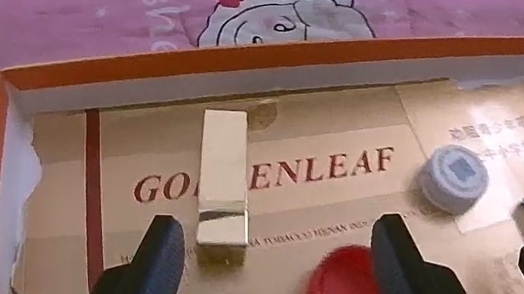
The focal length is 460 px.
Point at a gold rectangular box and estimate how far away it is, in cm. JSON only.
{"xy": [224, 183], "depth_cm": 16.6}
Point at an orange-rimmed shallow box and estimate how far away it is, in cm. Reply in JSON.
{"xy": [272, 57], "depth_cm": 19.8}
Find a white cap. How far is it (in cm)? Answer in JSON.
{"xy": [453, 175], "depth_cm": 18.7}
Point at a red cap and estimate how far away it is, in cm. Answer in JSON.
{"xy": [347, 284], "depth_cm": 15.6}
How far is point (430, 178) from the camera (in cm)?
19.0
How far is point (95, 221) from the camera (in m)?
0.17
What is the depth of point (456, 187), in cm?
18.4
